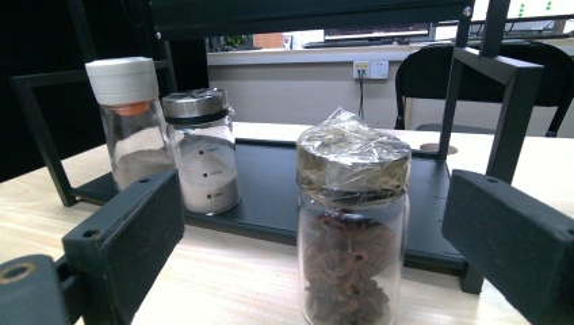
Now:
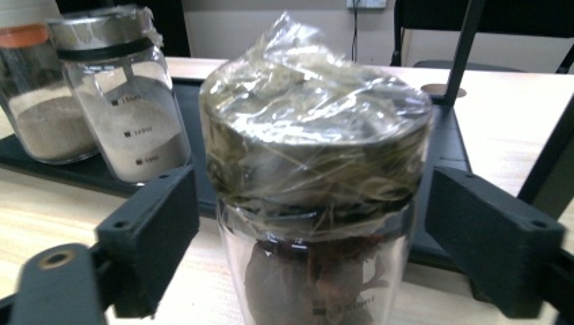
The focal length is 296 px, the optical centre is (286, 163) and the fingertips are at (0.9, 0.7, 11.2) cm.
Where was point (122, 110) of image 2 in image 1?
[195, 159]
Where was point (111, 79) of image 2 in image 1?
[196, 137]
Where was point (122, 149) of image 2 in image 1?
[198, 186]
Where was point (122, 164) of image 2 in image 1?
[196, 198]
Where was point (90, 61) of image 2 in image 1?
[188, 125]
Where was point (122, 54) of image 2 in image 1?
[208, 121]
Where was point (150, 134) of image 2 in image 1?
[216, 177]
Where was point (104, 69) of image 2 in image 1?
[194, 130]
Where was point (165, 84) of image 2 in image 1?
[230, 142]
